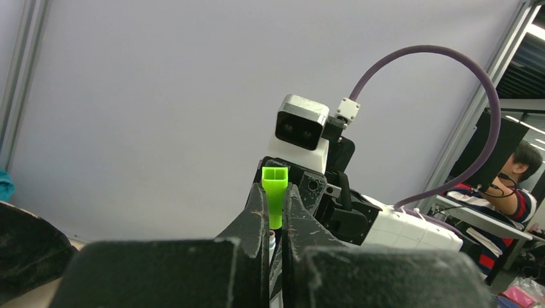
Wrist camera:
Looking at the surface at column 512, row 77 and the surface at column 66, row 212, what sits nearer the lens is the surface at column 66, row 212.
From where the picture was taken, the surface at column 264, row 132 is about 696 mm away.
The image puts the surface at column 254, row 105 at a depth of 682 mm.
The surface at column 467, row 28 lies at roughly 658 mm from the camera.
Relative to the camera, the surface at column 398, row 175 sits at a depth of 732 mm.
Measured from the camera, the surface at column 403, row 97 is 688 mm away.
